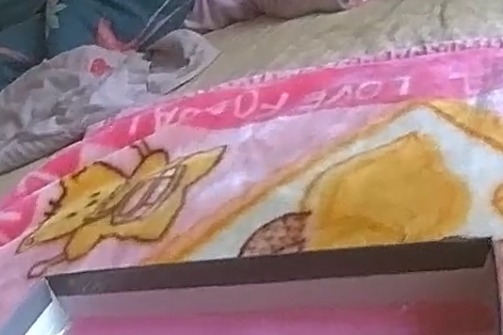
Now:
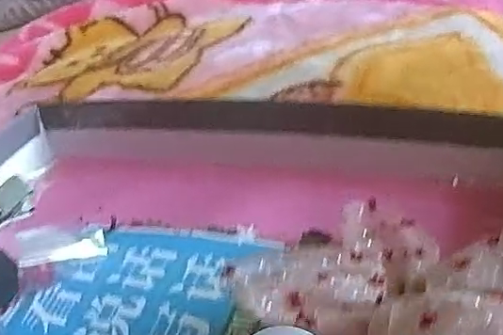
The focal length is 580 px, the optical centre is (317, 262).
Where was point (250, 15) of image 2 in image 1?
[225, 143]
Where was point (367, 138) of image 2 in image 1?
[331, 279]
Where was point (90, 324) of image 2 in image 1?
out of view
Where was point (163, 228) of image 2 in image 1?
out of view
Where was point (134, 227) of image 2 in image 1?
out of view
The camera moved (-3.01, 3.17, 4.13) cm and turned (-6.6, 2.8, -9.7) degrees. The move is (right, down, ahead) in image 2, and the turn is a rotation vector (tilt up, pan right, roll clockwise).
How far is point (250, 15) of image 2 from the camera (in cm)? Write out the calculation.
Same point in image 1: (225, 143)
Lens distortion: too large to triangulate
Depth ≈ 50.7 cm
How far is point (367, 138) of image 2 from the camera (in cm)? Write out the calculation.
Same point in image 1: (331, 279)
Lens distortion: small
Without the rotation = (331, 279) rotated by (6.6, -2.8, 9.7) degrees = (305, 212)
Parallax in y = 212 - 138 = 74 px
Pixels from centre = 212 - 262 = -50 px
Depth = (focal length · move down - pixels from centre · move ahead) / parallax = (580 · 3.17 - (-50) · 4.13) / 74 = (1838.6 - (-206.5)) / 74 = 2045.1 / 74 = 27.6 cm
